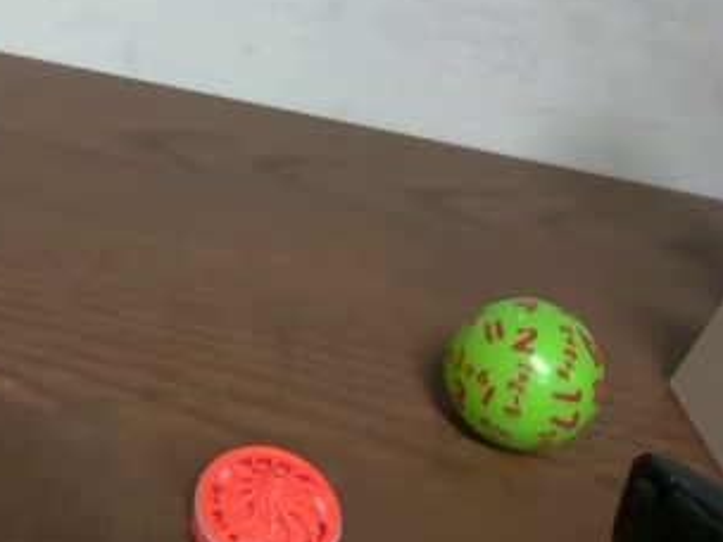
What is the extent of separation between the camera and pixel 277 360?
0.369m

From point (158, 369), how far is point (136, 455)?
0.049 meters

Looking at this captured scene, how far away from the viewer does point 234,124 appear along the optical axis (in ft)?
1.832

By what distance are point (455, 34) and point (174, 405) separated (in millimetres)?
374

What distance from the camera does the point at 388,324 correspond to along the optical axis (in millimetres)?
420

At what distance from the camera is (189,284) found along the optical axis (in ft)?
1.288

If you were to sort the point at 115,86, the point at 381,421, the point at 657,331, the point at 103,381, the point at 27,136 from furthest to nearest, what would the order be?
the point at 115,86, the point at 657,331, the point at 27,136, the point at 381,421, the point at 103,381

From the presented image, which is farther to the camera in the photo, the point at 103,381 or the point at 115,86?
the point at 115,86

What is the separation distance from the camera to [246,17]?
1.793ft

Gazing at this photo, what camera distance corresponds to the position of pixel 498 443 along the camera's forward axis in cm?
37.1

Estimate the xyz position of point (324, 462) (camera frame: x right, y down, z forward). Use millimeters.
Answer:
(-17, 79, 328)

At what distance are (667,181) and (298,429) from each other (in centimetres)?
46.4

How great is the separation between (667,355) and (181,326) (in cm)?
28.2

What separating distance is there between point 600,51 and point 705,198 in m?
0.179

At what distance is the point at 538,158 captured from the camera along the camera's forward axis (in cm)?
65.2

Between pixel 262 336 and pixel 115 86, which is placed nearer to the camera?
pixel 262 336

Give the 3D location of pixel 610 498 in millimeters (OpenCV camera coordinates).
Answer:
(107, 99, 366)

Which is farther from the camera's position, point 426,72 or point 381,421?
point 426,72

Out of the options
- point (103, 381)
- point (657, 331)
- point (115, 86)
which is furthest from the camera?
point (115, 86)

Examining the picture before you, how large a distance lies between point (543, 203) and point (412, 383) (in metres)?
0.265

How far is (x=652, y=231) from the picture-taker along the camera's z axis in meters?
0.613

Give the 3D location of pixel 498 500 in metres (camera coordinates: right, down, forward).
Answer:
(0.055, 0.096, 0.343)

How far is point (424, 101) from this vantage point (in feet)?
1.990
